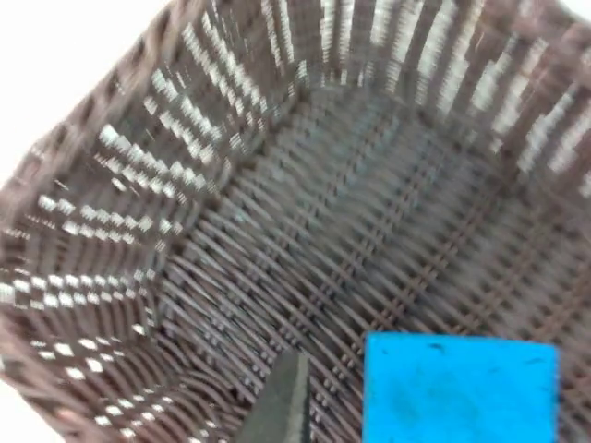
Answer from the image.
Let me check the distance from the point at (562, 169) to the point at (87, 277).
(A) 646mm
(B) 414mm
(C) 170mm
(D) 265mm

(C) 170mm

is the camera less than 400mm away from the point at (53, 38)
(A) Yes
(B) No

(A) Yes

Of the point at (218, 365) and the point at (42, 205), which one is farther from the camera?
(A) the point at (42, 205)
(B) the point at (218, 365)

(B) the point at (218, 365)

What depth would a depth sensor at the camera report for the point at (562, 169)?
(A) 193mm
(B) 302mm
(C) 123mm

(A) 193mm

